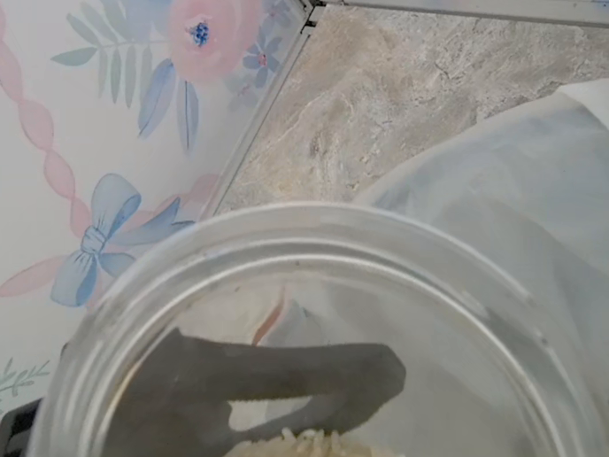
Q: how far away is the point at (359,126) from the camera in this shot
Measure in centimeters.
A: Looking through the camera, the point at (359,126) is about 62.4 cm away.
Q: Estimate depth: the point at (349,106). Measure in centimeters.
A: In camera coordinates, the point at (349,106) has a depth of 64.2 cm.
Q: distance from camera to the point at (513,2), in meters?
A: Seen from the camera, the point at (513,2) lies at a depth of 0.584 m.
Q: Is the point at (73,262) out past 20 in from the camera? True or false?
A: true
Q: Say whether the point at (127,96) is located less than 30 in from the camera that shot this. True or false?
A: true
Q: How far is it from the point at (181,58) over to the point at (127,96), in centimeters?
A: The segment joining the point at (181,58) and the point at (127,96) has a length of 8.1 cm.
